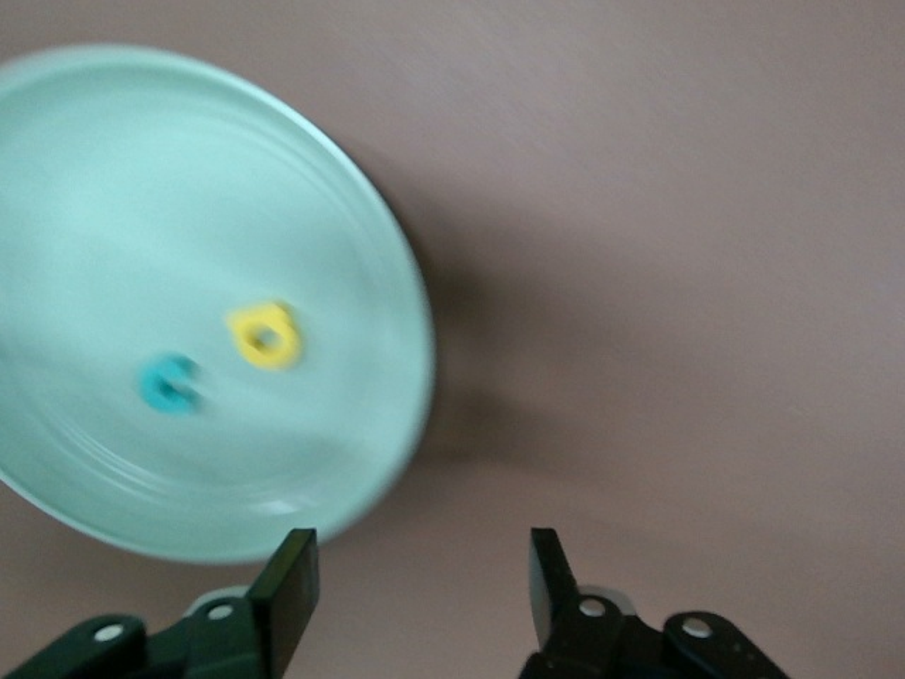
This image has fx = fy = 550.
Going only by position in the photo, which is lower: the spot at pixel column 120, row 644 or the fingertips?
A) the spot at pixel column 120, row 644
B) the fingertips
A
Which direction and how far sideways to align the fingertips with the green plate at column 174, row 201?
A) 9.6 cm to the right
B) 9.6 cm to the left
B
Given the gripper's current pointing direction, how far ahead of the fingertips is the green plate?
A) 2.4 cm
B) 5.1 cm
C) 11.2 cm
B
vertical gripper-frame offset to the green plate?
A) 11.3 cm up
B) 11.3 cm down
A
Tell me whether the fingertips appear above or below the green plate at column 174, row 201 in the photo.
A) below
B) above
A
